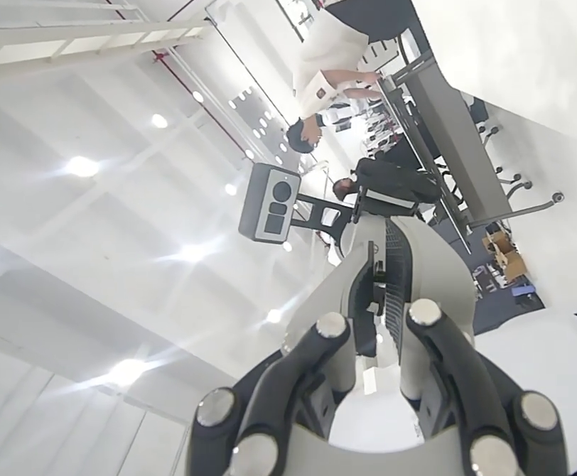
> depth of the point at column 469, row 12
Approximately 0.32 metres.
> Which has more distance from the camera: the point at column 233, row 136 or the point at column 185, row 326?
the point at column 233, row 136
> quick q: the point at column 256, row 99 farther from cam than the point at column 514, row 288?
yes
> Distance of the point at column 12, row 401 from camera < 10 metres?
yes
